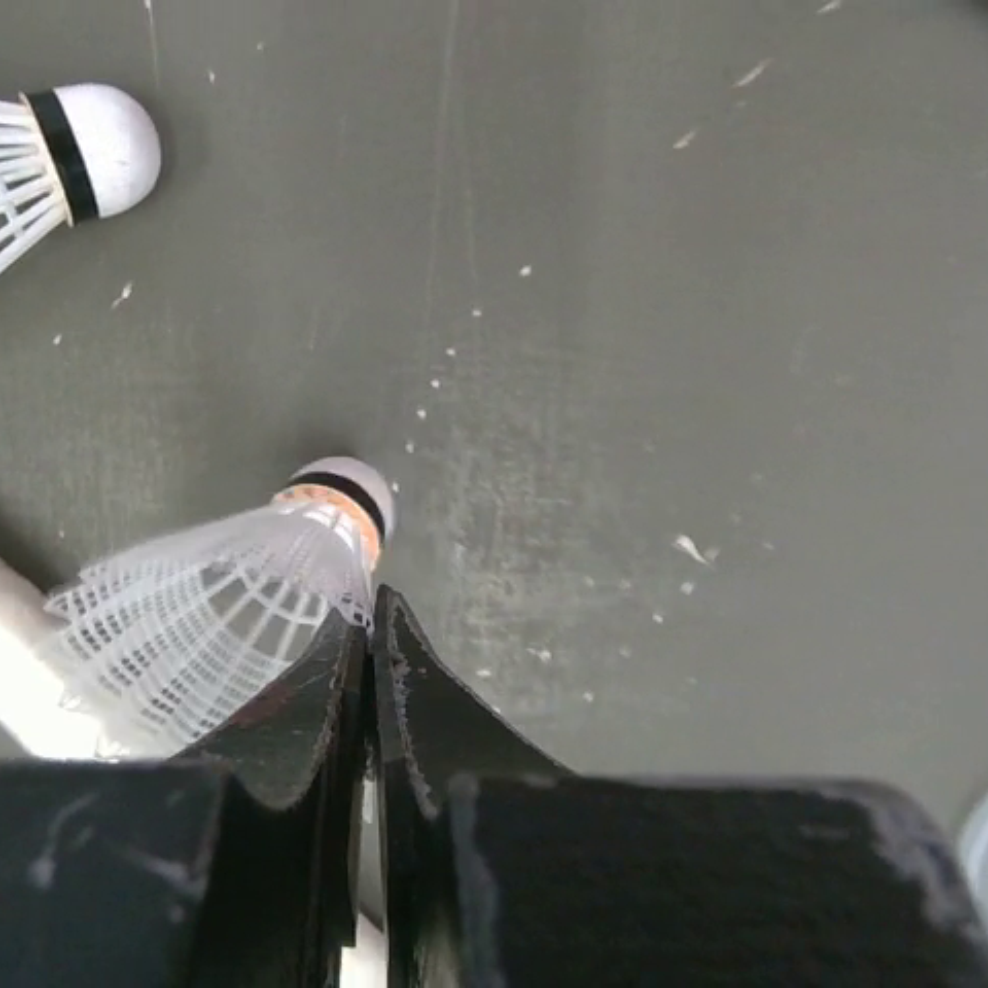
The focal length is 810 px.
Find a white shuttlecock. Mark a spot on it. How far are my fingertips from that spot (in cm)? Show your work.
Where the fingertips would meet: at (372, 610), depth ≈ 14.9 cm
White shuttlecock: at (180, 626), depth ≈ 19.4 cm
Forward = object depth − fingertip depth = 19.4 − 14.9 = 4.5 cm
Right of the fingertips ≈ -4.8 cm
Down from the fingertips ≈ 1.0 cm
Total distance = √(forward² + right² + down²) = √(4.5² + (-4.8)² + 1.0²) = 6.7 cm
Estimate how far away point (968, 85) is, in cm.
20.7
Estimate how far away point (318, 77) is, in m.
0.189
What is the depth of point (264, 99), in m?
0.189
